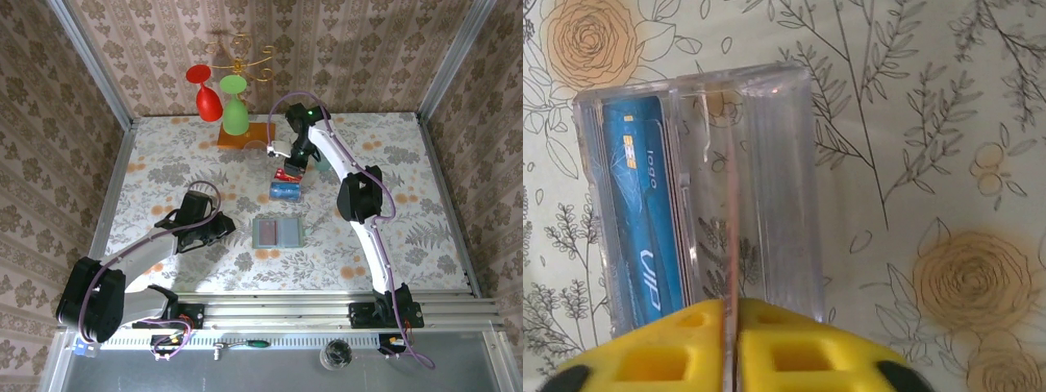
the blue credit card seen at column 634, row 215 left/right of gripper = left
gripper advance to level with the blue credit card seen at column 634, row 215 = 4.9 cm
